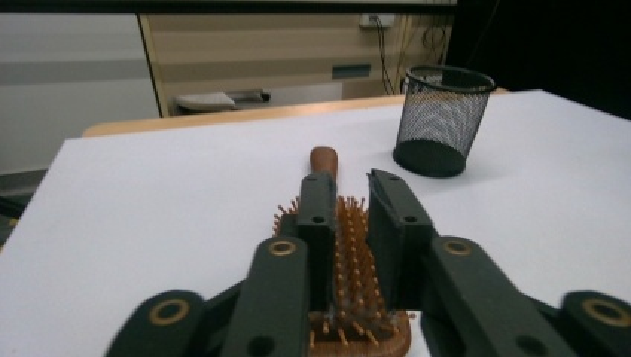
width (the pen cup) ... 8 cm
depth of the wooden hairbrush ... 14 cm
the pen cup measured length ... 12 cm
